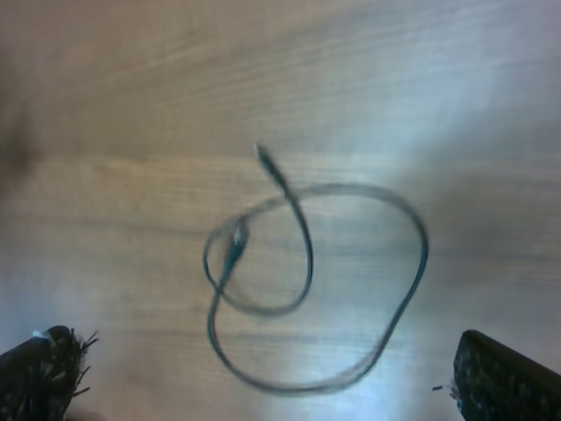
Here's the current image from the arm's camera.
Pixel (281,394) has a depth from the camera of 388 mm.
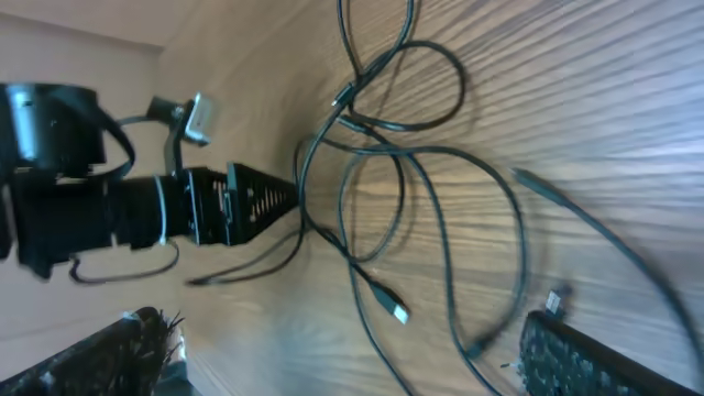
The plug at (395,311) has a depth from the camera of 321 mm.
